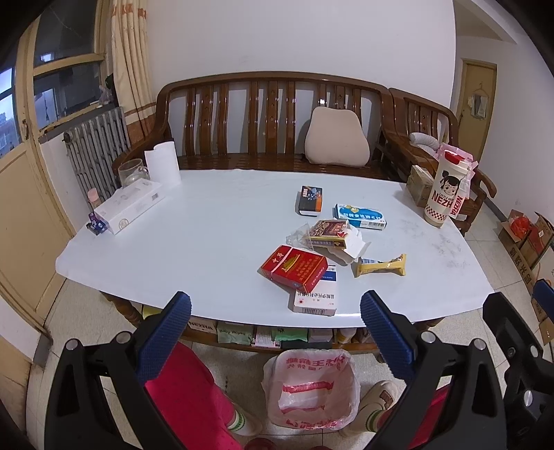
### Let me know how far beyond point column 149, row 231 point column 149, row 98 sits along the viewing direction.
64.4 centimeters

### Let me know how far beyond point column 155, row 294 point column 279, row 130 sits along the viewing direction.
100.6 centimeters

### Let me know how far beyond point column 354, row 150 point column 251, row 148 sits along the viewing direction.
17.7 centimeters

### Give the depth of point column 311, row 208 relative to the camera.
44.9 centimeters

